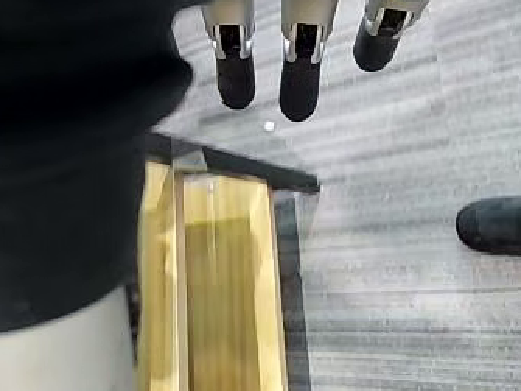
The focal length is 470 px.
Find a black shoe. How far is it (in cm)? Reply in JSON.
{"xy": [507, 226], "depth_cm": 50.5}
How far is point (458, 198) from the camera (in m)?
0.561
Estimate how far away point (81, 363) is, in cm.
6.1
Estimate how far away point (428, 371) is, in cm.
54.6
